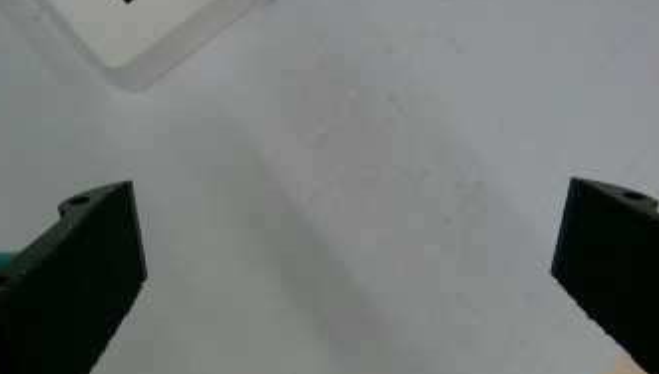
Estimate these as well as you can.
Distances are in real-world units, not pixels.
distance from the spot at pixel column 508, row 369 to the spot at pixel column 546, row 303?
Roughly 4.0 cm.
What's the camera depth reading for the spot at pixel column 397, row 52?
Roughly 24.2 cm.
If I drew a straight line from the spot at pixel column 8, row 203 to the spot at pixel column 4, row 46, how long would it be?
Roughly 8.2 cm.
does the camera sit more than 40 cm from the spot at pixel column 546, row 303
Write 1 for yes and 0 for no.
0
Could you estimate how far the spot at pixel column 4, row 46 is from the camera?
Roughly 21.2 cm.
